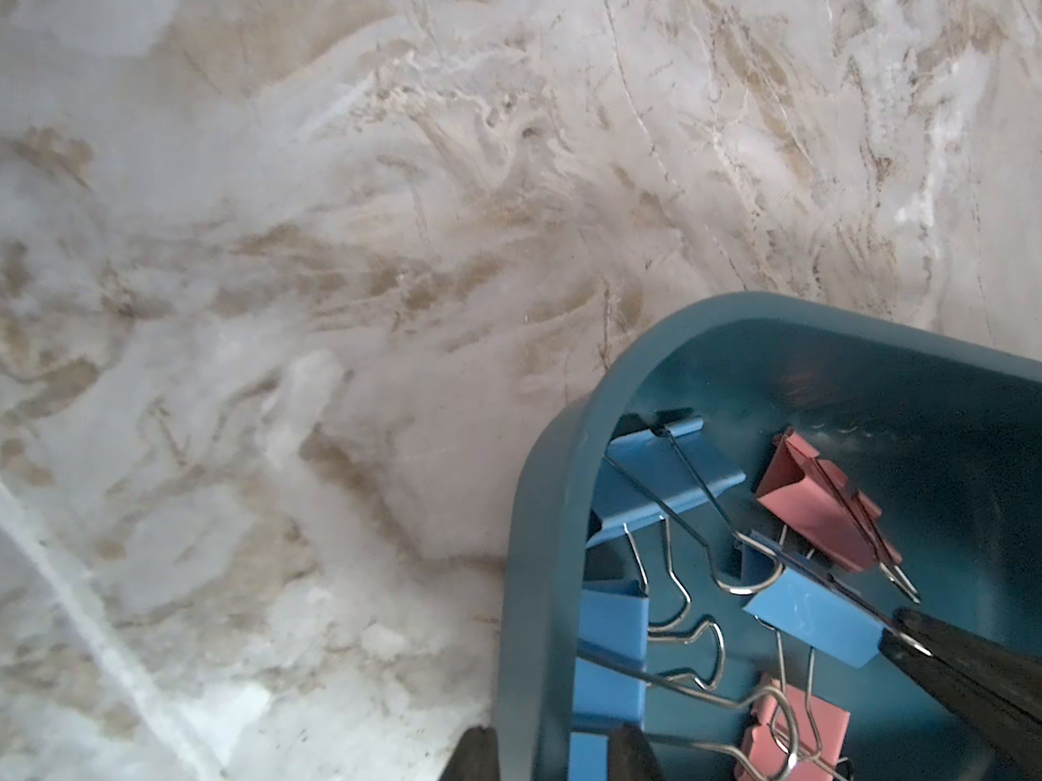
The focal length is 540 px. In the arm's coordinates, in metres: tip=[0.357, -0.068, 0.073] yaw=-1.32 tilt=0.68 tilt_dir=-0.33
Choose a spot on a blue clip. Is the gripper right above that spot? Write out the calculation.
Blue clip: pixel (646, 454)
Going straight down, the gripper lands at: (468, 651)
Gap right in the picture: about 0.051 m
Gap up in the picture: about 0.052 m
Picture right, in the arm's axes = (cos(yaw), sin(yaw)) = (cos(-1.32), sin(-1.32)) = (0.248, -0.969)
Picture up, in the arm's axes = (-sin(yaw), cos(yaw)) = (0.969, 0.248)
Move = gap right * picture right + gap up * picture up = 0.051 * (0.248, -0.969) + 0.052 * (0.969, 0.248) = (0.063, -0.037) m
New position = tip + move = (0.357, -0.068) + (0.063, -0.037) = (0.420, -0.105) m
Length of the move = sqrt(0.063^2 + (-0.037)^2) = 0.073 m
Lined up (within 0.02 m)? 0.073 >= 0.02, so no
